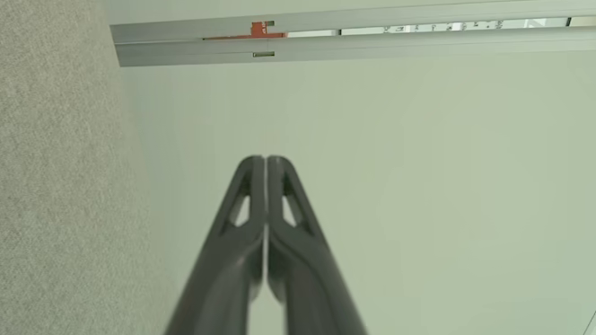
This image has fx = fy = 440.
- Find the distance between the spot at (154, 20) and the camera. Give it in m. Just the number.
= 0.653
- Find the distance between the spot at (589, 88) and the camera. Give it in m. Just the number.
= 0.736
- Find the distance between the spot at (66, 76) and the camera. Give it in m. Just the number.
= 0.267
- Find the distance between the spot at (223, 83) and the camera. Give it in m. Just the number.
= 0.716
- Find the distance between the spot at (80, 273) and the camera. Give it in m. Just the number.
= 0.283
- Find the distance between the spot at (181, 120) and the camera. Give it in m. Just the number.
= 0.752
